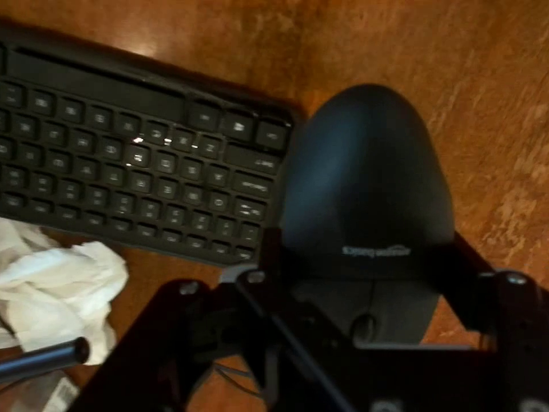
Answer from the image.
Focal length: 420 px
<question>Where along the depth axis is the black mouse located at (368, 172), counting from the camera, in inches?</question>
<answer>5.1 in</answer>
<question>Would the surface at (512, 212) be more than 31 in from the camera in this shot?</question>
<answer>no</answer>
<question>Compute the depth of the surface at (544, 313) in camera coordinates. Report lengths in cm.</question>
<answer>9.9 cm</answer>
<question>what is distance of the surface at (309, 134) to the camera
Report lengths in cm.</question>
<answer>14.4 cm</answer>
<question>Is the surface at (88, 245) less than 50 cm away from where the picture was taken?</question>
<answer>yes</answer>
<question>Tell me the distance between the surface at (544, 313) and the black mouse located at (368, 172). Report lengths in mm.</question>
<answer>59 mm</answer>
